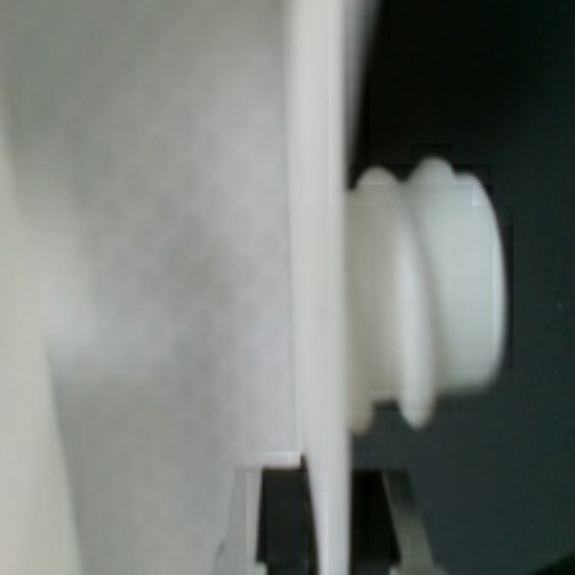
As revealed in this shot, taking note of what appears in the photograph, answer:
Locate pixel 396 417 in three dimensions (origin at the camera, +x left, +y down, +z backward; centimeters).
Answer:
(-2.9, 2.1, -11.1)

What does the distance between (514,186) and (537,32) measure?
20 mm

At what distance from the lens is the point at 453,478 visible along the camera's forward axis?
118 mm

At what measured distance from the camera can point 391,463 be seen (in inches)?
4.51

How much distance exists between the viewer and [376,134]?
9.5cm

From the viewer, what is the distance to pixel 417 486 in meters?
0.117

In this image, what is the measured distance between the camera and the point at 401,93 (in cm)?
9.4

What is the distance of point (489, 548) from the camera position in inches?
4.90

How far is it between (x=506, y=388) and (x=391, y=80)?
0.196 feet

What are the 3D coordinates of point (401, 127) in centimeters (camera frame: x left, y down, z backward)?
(-2.6, -2.0, -9.5)

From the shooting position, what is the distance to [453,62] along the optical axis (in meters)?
0.093

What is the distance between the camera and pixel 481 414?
0.374 feet

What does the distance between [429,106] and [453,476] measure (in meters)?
0.061

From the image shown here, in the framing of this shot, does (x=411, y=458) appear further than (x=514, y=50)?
Yes

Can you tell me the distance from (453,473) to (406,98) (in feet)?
0.206

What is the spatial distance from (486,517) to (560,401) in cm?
2.8

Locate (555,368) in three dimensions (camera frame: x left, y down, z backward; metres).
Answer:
(-0.074, 0.013, -0.114)

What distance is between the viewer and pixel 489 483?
119 mm

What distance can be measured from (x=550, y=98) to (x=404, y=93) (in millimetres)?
36

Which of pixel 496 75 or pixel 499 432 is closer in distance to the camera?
pixel 496 75
